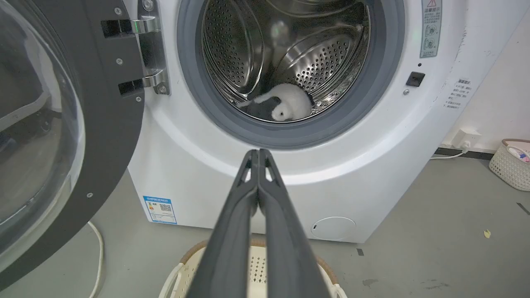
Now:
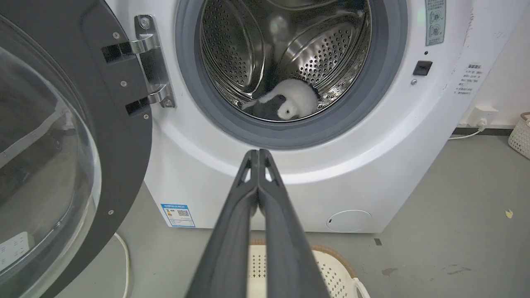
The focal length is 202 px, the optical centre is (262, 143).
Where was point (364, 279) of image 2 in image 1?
[344, 287]
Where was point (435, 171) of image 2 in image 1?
[419, 187]
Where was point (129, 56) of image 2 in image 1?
[128, 35]
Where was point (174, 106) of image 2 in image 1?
[168, 93]
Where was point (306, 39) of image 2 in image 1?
[305, 47]
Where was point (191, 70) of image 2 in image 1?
[190, 58]
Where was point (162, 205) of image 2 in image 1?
[144, 197]
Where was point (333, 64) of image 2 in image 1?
[329, 74]
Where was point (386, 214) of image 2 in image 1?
[371, 223]
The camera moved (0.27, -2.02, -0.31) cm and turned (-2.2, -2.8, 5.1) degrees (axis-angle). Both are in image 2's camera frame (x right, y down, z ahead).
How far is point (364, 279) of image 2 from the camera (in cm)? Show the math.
Same point in image 1: (344, 287)
Lens distortion: small
Without the rotation = (344, 287) rotated by (2.2, 2.8, -5.1) degrees = (366, 271)
Parallax in y = 271 - 279 = -8 px, too small to triangulate
Depth ≈ 49.6 cm
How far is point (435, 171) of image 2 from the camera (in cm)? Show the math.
Same point in image 1: (419, 187)
Lens distortion: too large to triangulate
Depth ≈ 77.6 cm
